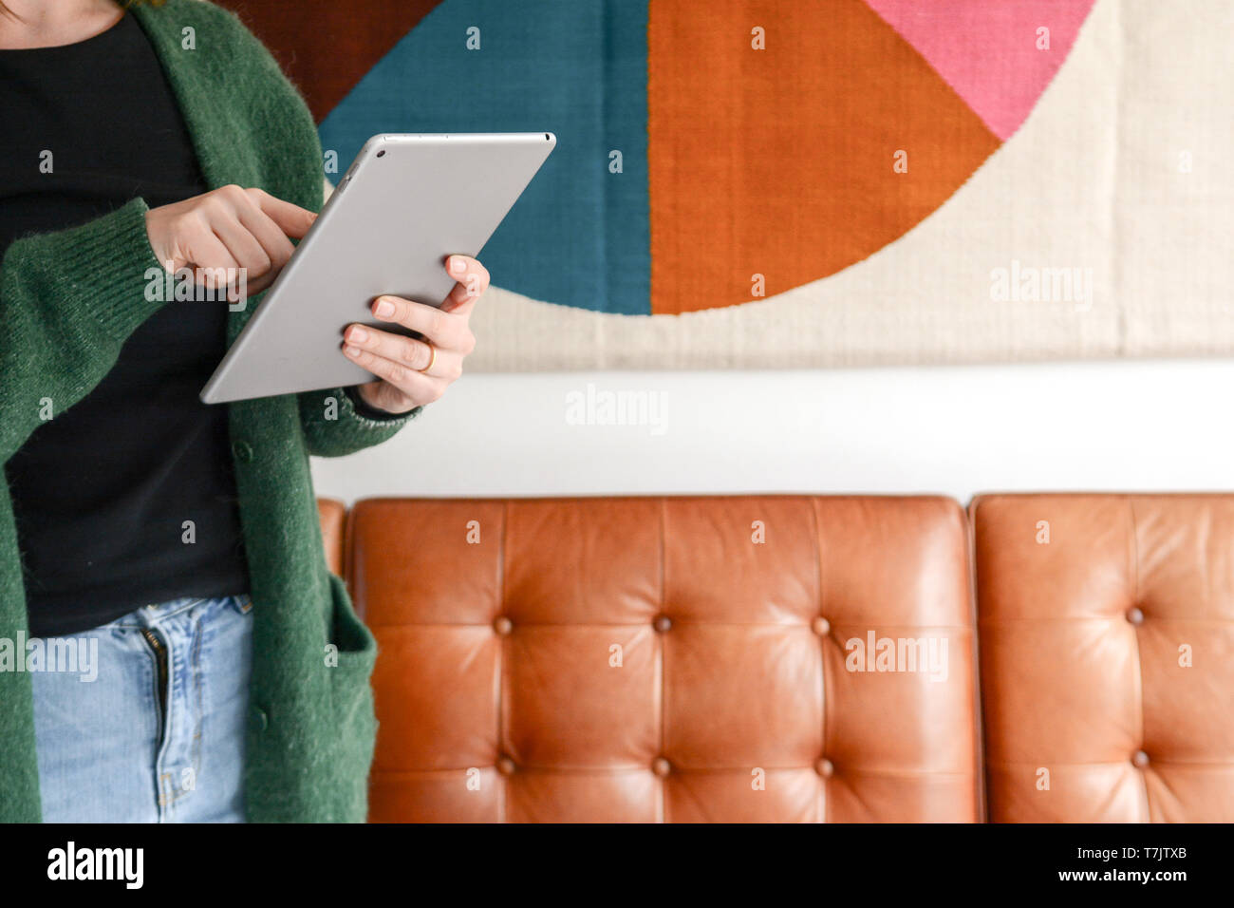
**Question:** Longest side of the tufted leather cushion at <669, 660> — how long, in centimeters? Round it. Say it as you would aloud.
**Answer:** sixty-six centimetres

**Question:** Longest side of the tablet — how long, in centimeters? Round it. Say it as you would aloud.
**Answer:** twenty-nine centimetres

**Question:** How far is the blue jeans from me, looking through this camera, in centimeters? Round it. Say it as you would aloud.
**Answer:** eighty-four centimetres

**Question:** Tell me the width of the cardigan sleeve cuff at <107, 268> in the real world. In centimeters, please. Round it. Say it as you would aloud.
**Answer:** seven centimetres

